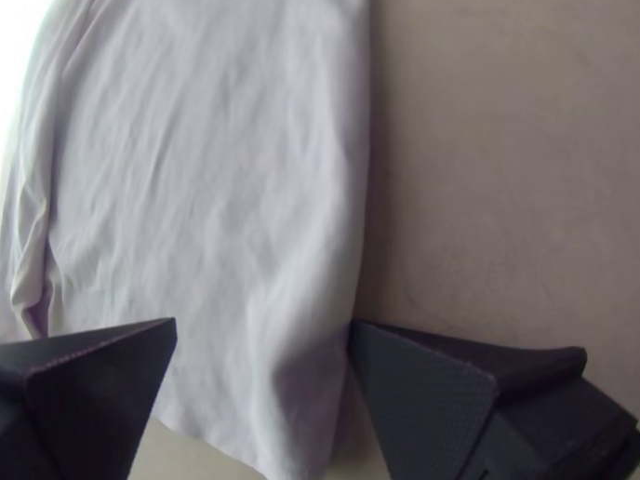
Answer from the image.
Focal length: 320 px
**What distance separates the spot at (x=263, y=54) from the camera? (Unit: centimeters) Leave out the unit.**
13.0

**What distance separates the spot at (x=53, y=180) from the camera? (Unit: centimeters) Leave out the unit.**
18.2

**What distance separates the spot at (x=279, y=351) from the camera? (Unit: centimeters) Leave out the unit.**
10.5

**What distance separates the spot at (x=347, y=103) from the camera? (Unit: centimeters) Leave out the unit.**
11.8

**What distance separates the spot at (x=89, y=303) from the camera? (Unit: centimeters) Leave out the unit.**
16.0

**What distance separates the spot at (x=353, y=390) from the camera? (Unit: centimeters) Leave out the unit.**
10.7

**Check whether the distance from the camera to the spot at (x=356, y=217) exceeds 14 centimeters.**
No.

